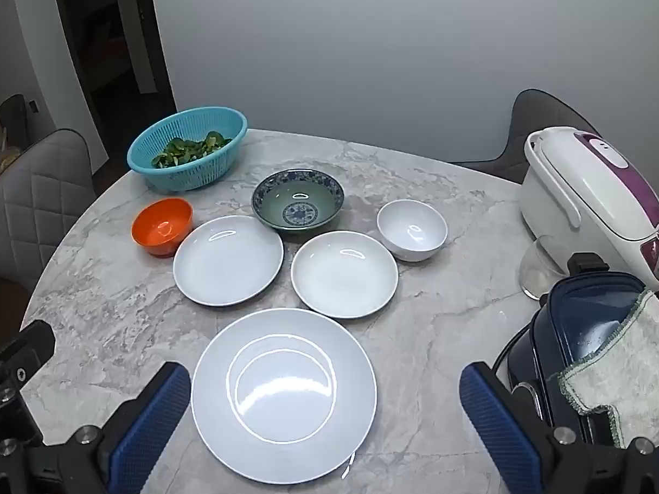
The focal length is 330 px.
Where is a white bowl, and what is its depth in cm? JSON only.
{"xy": [345, 274], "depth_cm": 49.7}
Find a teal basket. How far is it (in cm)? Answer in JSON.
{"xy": [194, 123], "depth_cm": 68.7}
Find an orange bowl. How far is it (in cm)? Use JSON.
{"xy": [164, 223], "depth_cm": 54.3}
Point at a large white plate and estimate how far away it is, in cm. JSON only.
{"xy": [285, 385], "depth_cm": 39.6}
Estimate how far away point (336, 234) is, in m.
0.509
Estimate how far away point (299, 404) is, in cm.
38.2
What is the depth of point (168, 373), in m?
0.098
